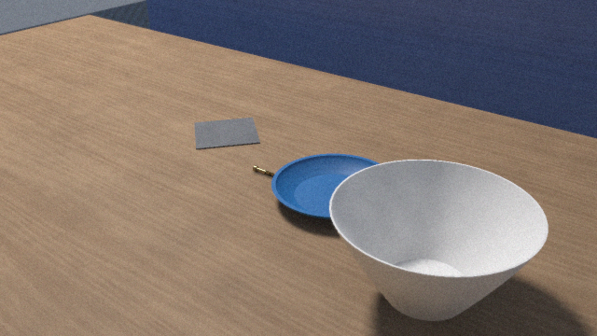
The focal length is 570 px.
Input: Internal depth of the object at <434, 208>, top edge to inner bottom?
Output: 7.9 centimeters
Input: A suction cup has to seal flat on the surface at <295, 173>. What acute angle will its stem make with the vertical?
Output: 34°
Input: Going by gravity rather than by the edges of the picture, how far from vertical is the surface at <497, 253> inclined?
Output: 31°
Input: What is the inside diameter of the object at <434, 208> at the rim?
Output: 16.6 centimeters
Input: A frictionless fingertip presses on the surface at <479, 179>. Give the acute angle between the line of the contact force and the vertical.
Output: 67°
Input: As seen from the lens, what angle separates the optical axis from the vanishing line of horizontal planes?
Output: 29°
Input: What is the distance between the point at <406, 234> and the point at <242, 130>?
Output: 33.8 centimeters
